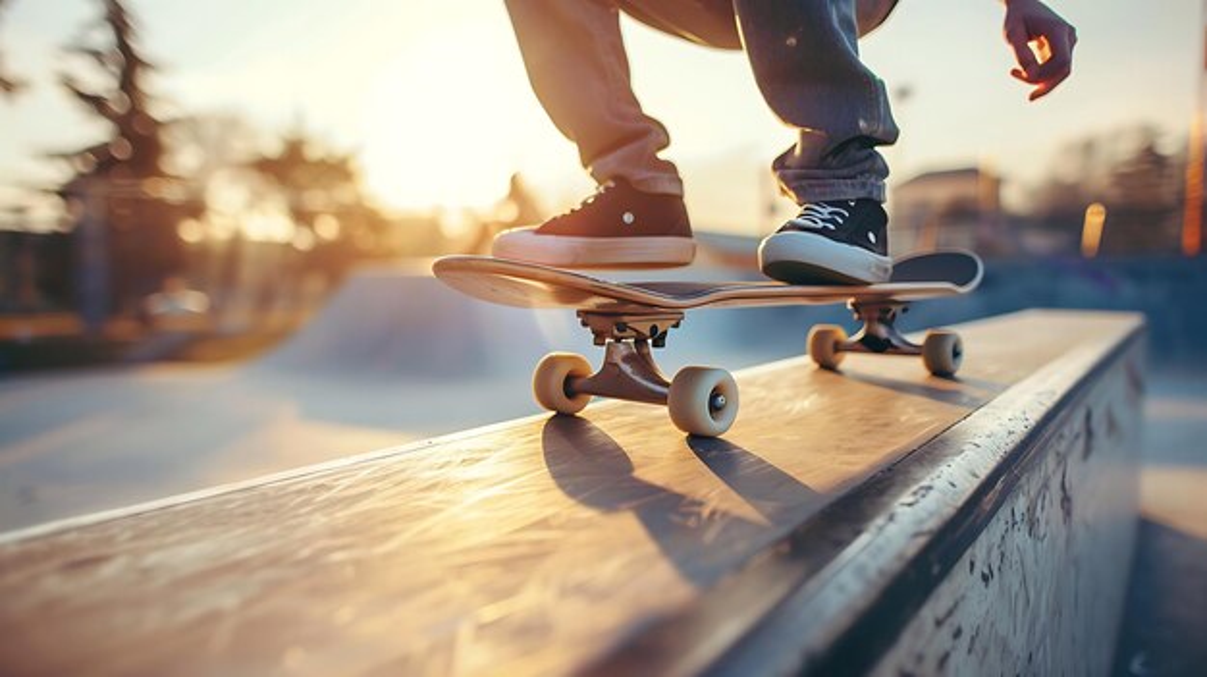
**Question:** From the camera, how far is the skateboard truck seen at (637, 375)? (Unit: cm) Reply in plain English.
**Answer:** The depth is 80.6 cm.

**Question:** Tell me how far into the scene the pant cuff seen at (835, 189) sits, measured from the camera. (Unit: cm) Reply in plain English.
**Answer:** Roughly 86.3 cm from the viewpoint.

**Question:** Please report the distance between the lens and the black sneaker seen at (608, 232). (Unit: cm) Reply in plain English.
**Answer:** The camera is 86.5 cm from the black sneaker seen at (608, 232).

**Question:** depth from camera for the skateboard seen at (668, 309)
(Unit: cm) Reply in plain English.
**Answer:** 78.8 cm, roughly.

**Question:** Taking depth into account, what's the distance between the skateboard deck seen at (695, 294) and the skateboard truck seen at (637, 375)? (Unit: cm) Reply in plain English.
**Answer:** It comes to 9.2 cm.

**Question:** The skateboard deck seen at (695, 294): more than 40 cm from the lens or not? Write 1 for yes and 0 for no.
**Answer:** 1

